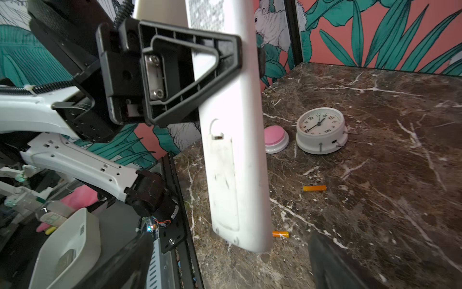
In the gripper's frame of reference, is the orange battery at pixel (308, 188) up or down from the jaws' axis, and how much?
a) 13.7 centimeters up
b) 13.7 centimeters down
b) 13.7 centimeters down
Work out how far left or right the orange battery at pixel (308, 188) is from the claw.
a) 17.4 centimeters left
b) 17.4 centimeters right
b) 17.4 centimeters right
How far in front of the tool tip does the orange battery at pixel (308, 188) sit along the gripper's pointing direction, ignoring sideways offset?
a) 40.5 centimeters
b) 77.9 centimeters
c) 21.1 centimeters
c) 21.1 centimeters
